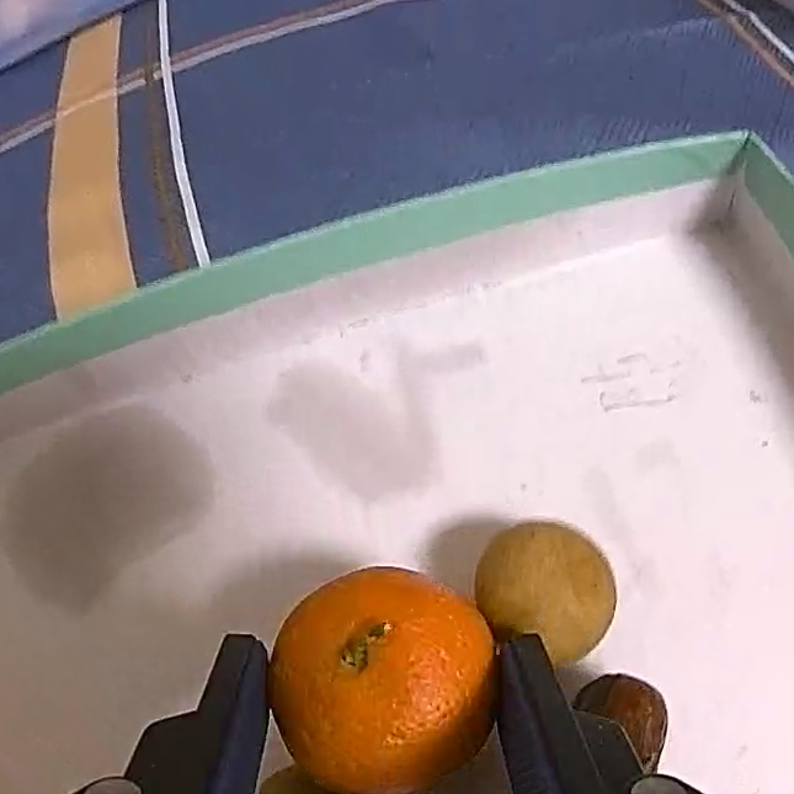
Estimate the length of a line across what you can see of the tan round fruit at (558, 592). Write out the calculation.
True span: about 2.6 cm
Opposite edges: (478, 559), (614, 616)
Span in pixels = sqrt((614 - 478)^2 + (616 - 559)^2) = 147 px
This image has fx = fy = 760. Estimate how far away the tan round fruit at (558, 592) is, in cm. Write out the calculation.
Depth = focal length * true span / span in pixels = 760 * 2.6 / 147 = 13.4 cm
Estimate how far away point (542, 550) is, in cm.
12.5
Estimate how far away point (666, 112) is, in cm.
19.0
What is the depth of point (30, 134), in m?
0.245
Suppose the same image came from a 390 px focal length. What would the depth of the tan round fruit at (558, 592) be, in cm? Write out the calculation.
Depth = focal length * true span / span in pixels = 390 * 2.6 / 147 = 6.9 cm
